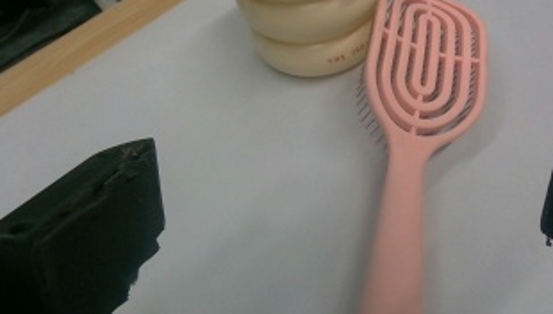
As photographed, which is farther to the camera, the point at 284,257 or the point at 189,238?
the point at 189,238

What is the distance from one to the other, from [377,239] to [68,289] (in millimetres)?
144

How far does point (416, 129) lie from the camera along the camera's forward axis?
0.208 m

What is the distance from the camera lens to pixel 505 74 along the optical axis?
0.243 meters

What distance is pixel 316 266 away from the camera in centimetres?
21.1

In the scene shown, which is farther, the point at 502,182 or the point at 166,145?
the point at 166,145

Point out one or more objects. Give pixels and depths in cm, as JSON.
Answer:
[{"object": "handle", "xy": [400, 239], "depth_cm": 17.9}, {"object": "pot", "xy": [309, 2], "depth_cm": 22.7}]

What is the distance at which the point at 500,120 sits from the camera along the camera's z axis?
22.7 cm

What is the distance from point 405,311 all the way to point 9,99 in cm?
39.6

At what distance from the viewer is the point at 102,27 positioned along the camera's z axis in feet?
1.366

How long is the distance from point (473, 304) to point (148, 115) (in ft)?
0.817

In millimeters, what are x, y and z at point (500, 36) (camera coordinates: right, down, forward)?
(161, -87, 260)

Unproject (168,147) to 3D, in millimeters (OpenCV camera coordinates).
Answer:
(-75, -7, 281)

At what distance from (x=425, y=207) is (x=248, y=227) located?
0.336ft

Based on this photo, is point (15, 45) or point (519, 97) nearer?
point (519, 97)

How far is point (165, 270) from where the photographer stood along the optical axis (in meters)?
0.233

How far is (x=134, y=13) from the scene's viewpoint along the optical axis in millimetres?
413

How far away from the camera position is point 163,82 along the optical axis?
318 mm
